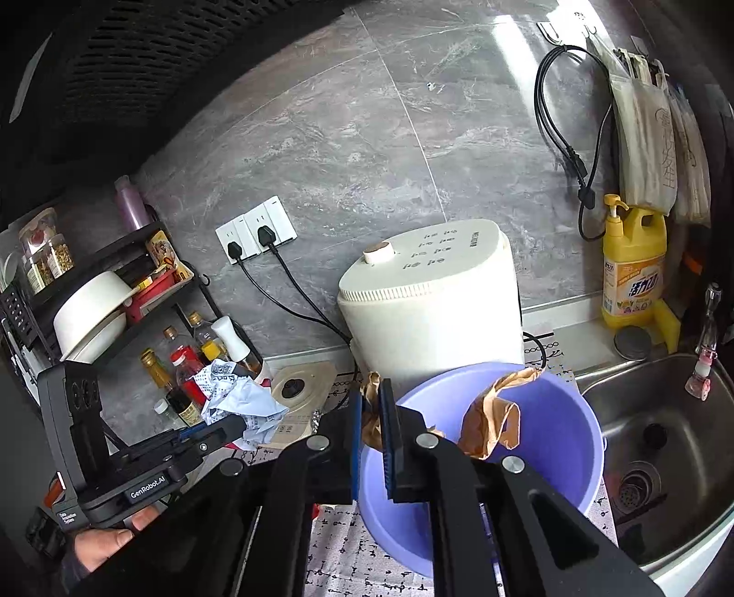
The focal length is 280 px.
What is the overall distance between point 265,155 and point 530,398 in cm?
53.3

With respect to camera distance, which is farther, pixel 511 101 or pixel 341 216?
pixel 341 216

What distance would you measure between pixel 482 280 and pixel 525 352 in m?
0.289

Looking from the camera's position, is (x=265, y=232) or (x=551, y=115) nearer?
(x=551, y=115)

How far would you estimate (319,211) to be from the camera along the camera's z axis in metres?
0.465

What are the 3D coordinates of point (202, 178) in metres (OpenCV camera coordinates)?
(-0.341, -0.283, 0.465)

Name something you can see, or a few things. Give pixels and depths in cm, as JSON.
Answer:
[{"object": "purple plastic bucket", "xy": [542, 441], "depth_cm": 22.8}]

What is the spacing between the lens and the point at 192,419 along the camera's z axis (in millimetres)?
533

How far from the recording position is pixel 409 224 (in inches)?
17.53

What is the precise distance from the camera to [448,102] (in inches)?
12.67

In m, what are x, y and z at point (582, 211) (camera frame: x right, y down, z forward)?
(0.317, -0.153, 0.304)

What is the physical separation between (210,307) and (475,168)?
25.73 inches

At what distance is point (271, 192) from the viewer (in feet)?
1.507

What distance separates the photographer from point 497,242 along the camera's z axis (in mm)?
259

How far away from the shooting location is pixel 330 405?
53.7cm

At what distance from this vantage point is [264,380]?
0.651 m

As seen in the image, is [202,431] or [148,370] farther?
[148,370]

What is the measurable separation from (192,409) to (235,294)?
0.954 feet
